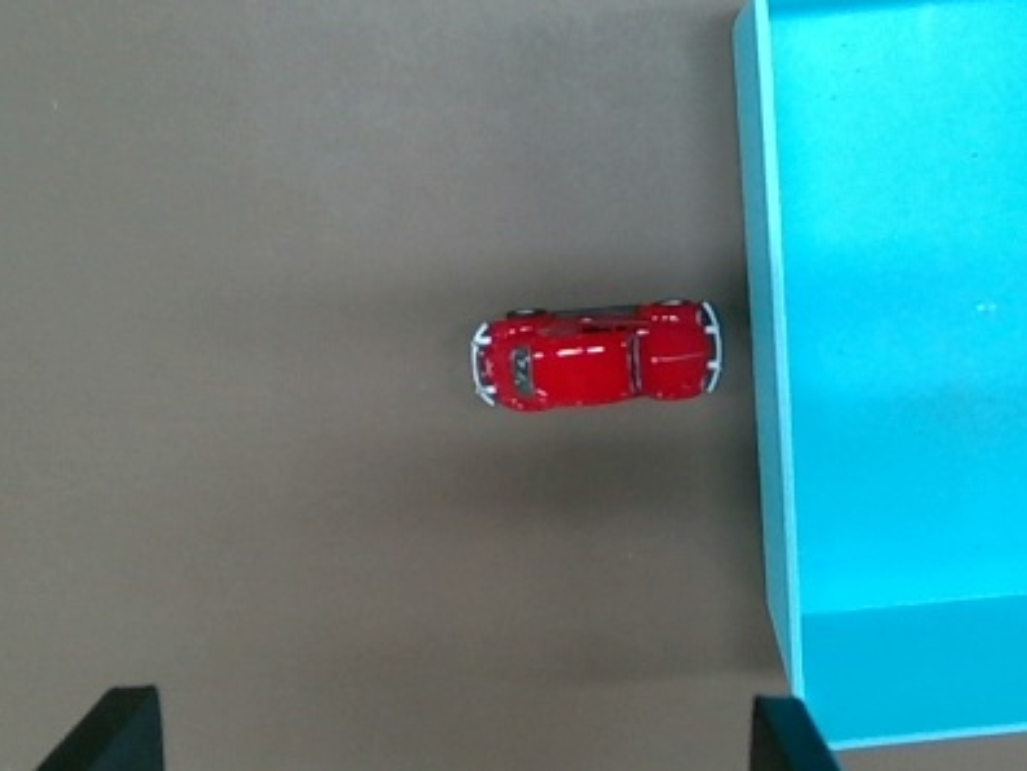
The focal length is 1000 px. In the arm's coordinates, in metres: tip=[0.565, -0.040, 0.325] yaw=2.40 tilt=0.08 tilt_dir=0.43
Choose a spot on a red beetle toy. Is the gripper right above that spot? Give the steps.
Red beetle toy: at (596, 360)
Going straight down, the gripper lands at: (520, 368)
Error right in the image ≈ 0.033 m
Error up in the image ≈ 0.005 m
Image right, in the arm's axes = (cos(yaw), sin(yaw)) = (cos(2.40), sin(2.40)) = (-0.737, 0.675)
Image up, in the arm's axes = (-sin(yaw), cos(yaw)) = (-0.675, -0.737)
Move = error right × image right + error up × image up = 0.033 × (-0.737, 0.675) + 0.005 × (-0.675, -0.737) = (-0.028, 0.019) m
New position = tip + move = (0.565, -0.040) + (-0.028, 0.019) = (0.537, -0.021) m
Distance to move = √((-0.028)² + 0.019²) = 0.034 m
Lined up (within 0.02 m)? 0.034 ≥ 0.02, so no
